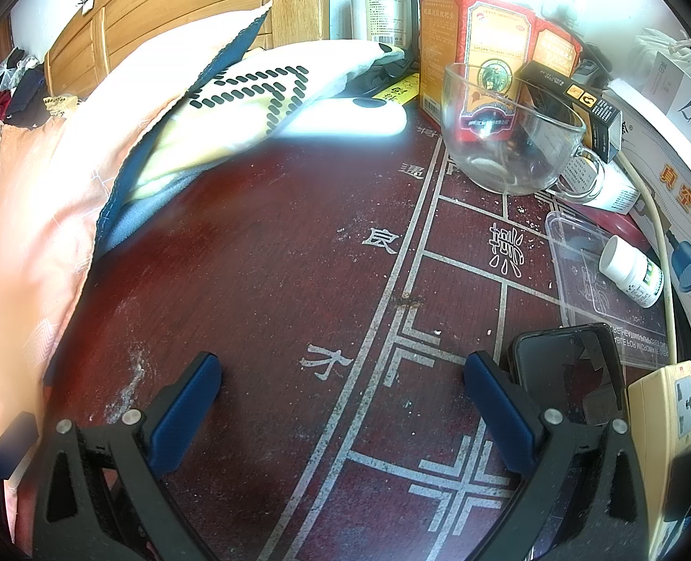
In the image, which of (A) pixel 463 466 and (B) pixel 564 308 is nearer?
(A) pixel 463 466

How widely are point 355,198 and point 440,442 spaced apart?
5.24 inches

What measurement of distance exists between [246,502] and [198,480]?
21 mm

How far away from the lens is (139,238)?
5.71 inches

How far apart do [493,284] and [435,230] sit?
0.043 meters

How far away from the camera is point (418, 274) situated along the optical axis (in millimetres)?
132

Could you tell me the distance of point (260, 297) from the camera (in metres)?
0.123

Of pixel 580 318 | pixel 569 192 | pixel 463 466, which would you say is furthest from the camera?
pixel 569 192

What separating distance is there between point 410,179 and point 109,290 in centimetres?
19.8

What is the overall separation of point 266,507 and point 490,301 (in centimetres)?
12.9

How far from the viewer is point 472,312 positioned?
0.120 m

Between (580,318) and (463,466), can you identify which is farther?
(580,318)

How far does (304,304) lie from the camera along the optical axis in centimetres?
12.2

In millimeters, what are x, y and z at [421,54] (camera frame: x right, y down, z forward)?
(75, -222, 208)

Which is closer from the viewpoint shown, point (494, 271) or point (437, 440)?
point (437, 440)

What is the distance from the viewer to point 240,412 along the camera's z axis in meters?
0.095

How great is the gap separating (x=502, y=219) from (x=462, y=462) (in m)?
0.140

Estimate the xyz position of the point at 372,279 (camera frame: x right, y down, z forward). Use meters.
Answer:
(0.012, 0.000, 0.129)

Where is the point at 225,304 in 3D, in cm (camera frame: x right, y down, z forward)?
(-5.4, 1.1, 12.1)

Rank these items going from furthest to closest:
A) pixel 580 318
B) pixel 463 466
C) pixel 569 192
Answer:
pixel 569 192, pixel 580 318, pixel 463 466

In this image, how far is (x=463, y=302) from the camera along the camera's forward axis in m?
0.123

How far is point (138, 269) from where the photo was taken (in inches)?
5.18

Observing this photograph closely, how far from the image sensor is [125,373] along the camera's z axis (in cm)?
9.8
